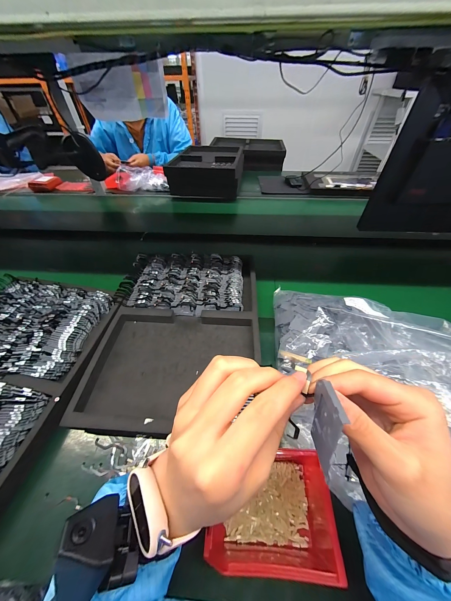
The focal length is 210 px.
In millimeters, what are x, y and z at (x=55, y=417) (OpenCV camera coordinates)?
(-267, 185, 329)

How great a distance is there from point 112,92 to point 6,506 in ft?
3.451

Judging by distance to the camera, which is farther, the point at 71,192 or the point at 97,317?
the point at 71,192

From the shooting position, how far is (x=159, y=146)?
1.182 meters

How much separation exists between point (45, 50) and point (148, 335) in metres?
0.872

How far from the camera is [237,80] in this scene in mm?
2008

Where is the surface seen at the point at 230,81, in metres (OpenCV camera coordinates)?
(0.045, -2.109, 2.014)

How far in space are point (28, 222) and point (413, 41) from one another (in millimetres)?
2051

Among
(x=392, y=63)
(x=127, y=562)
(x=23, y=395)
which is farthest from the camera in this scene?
(x=392, y=63)

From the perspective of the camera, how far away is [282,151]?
1142 millimetres

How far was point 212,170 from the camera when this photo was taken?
2.735 feet

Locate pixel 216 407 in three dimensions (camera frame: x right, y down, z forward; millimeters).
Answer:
(-5, 60, 117)

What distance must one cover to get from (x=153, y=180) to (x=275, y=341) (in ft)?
3.016

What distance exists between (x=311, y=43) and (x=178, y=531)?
3.147 ft

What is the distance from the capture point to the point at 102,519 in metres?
0.131

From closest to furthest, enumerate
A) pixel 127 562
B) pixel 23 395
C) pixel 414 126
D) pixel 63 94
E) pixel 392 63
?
pixel 127 562, pixel 23 395, pixel 414 126, pixel 392 63, pixel 63 94

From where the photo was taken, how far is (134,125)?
1.126 meters

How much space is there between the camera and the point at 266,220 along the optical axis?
0.940m

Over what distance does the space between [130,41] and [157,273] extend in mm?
646

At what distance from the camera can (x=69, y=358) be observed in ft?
1.280

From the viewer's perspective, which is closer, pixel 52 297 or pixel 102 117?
pixel 52 297

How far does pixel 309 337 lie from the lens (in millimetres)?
370

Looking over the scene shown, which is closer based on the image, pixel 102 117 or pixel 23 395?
pixel 23 395
